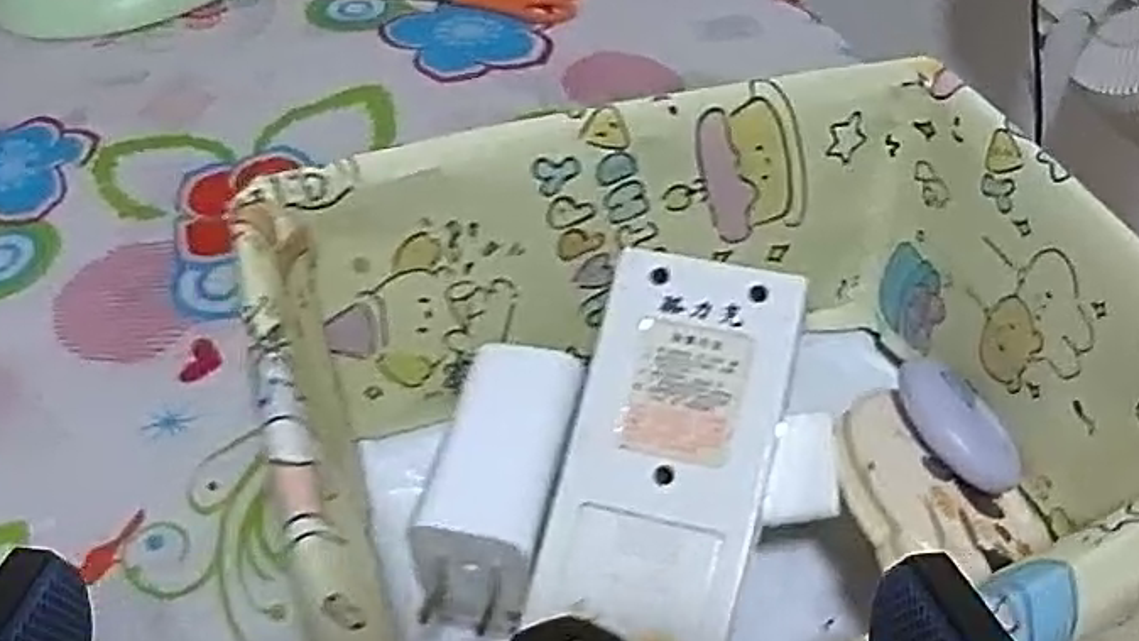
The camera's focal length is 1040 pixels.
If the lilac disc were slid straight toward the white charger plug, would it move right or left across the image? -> left
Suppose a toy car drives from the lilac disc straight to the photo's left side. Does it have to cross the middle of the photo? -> yes
